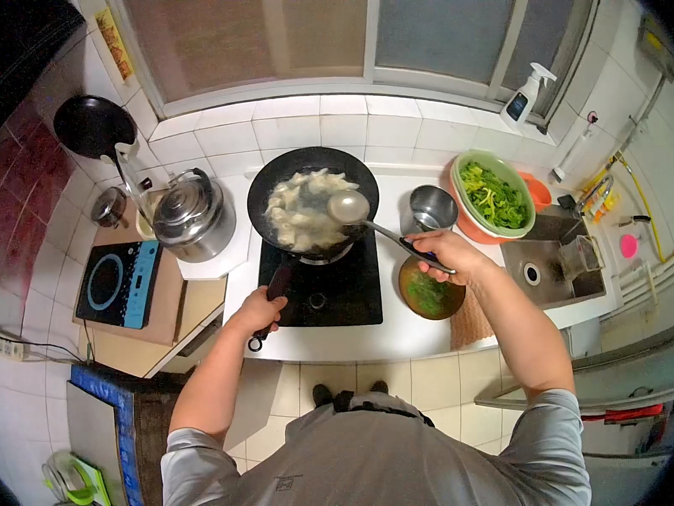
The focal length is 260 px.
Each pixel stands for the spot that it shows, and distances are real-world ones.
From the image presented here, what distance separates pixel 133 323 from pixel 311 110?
0.802 metres

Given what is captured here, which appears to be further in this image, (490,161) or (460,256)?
(490,161)

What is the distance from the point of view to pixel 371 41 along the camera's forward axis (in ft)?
1.730

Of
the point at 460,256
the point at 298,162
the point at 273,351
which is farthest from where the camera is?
the point at 298,162

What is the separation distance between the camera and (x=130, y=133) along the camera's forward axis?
576mm

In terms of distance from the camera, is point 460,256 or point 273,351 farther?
point 273,351

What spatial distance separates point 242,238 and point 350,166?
37.6cm

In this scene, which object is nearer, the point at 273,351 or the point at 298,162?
the point at 273,351

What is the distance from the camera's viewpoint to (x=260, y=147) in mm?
736

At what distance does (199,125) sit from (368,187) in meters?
0.556

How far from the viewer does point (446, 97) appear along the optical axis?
0.680m

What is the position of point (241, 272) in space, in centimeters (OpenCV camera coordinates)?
(-26.9, 5.4, 69.6)

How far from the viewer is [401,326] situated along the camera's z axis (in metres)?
0.647

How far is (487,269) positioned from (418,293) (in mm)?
338

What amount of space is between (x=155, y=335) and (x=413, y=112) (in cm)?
98.0

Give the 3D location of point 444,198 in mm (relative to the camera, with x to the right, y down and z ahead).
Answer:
(286, -145, 643)

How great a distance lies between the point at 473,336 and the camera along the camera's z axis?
61.1 centimetres

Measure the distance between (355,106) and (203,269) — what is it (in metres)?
0.651

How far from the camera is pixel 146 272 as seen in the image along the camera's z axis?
653 millimetres

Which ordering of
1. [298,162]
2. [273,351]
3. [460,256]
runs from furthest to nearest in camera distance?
[298,162] > [273,351] > [460,256]

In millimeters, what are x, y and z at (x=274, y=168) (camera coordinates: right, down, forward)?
(-164, -222, 646)

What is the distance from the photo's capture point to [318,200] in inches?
26.40

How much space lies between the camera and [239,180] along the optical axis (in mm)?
805
